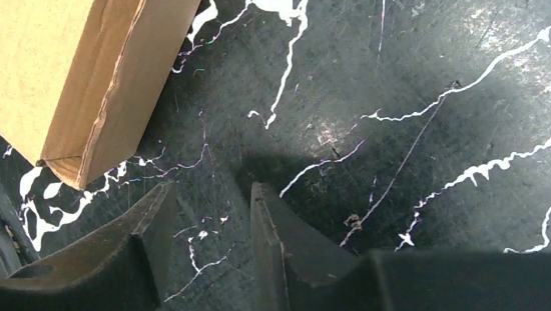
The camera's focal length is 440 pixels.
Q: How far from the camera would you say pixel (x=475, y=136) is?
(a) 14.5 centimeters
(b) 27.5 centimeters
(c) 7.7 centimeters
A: (a)
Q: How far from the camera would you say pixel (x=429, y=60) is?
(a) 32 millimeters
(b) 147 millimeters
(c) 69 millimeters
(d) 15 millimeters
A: (b)
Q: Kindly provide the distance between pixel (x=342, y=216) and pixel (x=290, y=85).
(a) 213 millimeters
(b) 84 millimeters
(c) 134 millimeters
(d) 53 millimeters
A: (d)
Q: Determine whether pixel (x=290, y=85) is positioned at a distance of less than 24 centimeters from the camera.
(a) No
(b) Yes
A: (b)
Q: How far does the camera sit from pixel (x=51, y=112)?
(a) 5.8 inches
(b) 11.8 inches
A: (a)
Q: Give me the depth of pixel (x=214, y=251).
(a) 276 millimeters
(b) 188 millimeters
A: (b)
